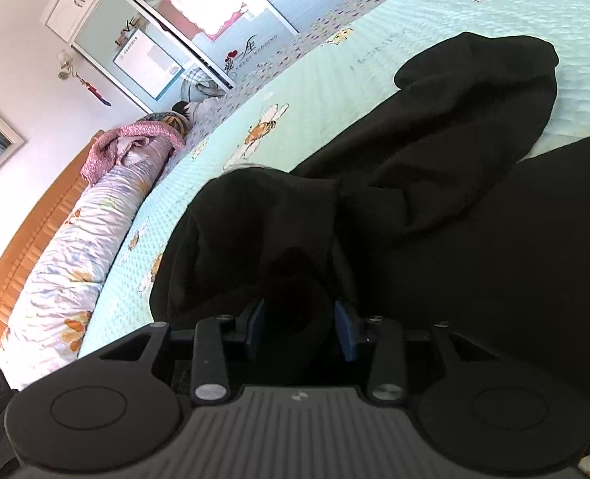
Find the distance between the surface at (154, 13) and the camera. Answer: approx. 170 cm
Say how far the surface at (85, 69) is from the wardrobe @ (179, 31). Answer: approx. 92 cm
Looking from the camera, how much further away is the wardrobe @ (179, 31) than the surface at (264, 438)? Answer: approx. 181 cm
